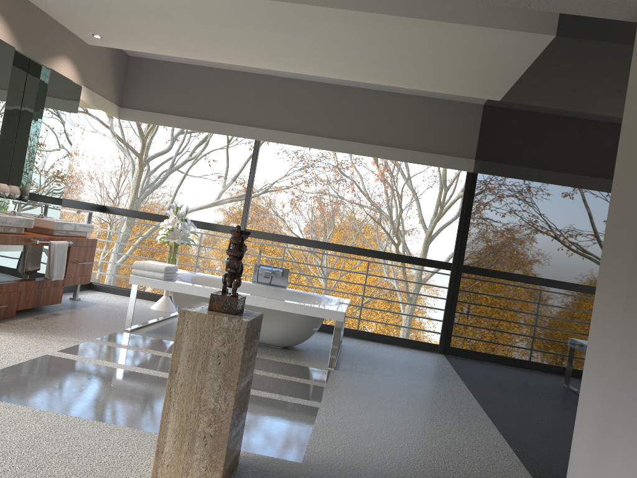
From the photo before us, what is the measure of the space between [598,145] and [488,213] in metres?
2.48

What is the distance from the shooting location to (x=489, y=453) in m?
3.24

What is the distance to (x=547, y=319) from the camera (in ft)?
10.3

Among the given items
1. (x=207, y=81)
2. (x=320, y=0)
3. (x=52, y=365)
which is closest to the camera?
(x=52, y=365)

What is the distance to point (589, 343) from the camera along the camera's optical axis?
2.52m

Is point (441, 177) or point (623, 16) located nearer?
point (623, 16)

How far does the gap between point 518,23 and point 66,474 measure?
3875mm

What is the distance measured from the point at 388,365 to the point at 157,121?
411 centimetres

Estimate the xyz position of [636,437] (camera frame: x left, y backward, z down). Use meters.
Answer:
(-1.15, -2.00, 0.74)

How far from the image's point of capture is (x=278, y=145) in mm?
8813

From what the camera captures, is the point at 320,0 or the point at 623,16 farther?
the point at 320,0

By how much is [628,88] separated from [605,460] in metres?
1.64

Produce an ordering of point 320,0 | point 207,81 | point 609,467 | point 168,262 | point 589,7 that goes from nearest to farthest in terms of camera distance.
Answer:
point 609,467
point 589,7
point 320,0
point 168,262
point 207,81

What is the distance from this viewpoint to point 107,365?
374 centimetres

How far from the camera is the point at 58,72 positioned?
552 cm

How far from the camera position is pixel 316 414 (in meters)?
3.44

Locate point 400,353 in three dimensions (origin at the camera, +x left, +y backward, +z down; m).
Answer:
(-0.91, -6.12, 1.33)

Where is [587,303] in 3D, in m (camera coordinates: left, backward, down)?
(-1.28, -2.62, 0.33)

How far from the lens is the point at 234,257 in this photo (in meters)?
2.35

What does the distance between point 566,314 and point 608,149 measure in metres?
0.86

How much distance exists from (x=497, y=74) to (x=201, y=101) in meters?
3.65

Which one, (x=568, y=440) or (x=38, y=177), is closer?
(x=568, y=440)

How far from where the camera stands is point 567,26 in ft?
12.1
